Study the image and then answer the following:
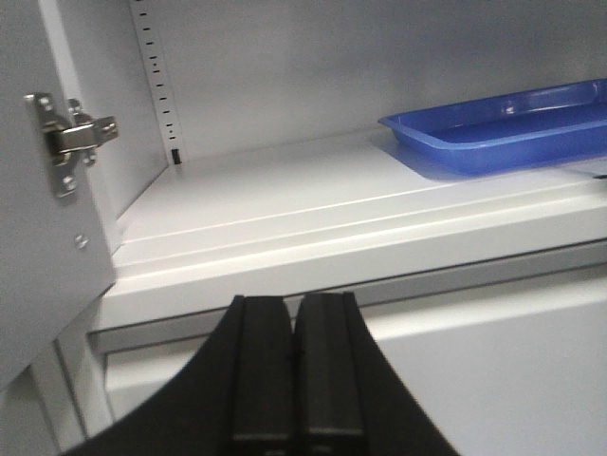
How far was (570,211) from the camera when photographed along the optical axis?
328 millimetres

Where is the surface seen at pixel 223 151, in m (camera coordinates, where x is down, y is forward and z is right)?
(-0.088, 0.739, -0.110)

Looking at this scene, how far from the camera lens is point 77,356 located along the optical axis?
32.9 centimetres

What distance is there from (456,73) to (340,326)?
0.723m

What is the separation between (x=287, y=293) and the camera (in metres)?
0.325

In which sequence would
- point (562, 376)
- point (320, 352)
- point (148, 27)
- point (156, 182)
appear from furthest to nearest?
point (148, 27)
point (156, 182)
point (562, 376)
point (320, 352)

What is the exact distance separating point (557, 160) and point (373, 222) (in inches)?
7.45

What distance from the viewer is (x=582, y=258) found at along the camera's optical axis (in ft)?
1.120

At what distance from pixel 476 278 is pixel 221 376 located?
11.84 inches

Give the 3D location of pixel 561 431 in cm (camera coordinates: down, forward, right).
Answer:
(17.5, 36.7, 21.0)

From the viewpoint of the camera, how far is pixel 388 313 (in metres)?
0.346

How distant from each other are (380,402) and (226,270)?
0.262 m

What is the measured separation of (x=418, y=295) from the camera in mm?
349

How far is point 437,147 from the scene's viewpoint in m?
0.411

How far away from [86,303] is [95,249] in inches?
1.54

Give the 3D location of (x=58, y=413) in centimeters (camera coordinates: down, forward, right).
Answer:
(14.6, 33.2, -16.5)

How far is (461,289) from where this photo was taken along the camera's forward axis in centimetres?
35.1

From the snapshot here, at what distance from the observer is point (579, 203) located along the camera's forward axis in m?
0.336

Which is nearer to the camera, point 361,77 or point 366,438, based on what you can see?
point 366,438

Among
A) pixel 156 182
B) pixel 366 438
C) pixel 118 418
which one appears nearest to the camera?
pixel 366 438

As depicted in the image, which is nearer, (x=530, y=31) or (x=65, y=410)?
(x=65, y=410)

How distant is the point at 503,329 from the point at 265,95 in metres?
0.498

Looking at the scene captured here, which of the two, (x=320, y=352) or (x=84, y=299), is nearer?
(x=320, y=352)
